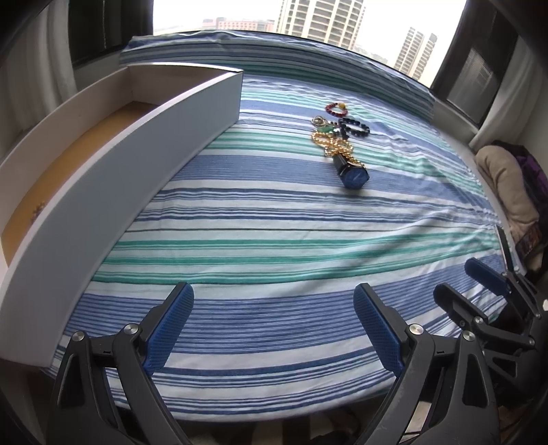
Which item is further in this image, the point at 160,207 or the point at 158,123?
the point at 160,207

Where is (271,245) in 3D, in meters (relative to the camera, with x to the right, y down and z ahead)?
(0.000, 0.020, 0.225)

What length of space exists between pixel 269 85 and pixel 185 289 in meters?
0.55

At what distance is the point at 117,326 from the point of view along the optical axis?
0.479 feet

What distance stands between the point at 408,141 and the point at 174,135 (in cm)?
52.0

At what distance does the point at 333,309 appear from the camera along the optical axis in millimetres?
195

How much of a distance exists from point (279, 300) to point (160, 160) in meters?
0.20

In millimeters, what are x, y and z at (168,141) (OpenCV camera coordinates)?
(-120, -99, 211)

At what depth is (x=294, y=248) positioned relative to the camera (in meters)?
0.23

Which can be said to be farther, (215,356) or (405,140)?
(405,140)

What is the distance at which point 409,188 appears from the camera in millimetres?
329

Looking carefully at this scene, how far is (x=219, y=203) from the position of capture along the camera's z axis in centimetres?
24.3

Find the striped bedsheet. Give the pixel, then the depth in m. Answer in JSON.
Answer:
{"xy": [274, 246], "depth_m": 0.224}

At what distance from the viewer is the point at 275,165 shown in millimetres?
294

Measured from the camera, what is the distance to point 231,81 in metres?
0.26

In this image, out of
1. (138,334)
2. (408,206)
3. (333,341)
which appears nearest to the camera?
(138,334)

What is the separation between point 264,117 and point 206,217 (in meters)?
0.25

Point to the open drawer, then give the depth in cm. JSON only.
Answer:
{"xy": [113, 192], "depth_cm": 16.3}

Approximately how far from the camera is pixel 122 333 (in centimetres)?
6.1
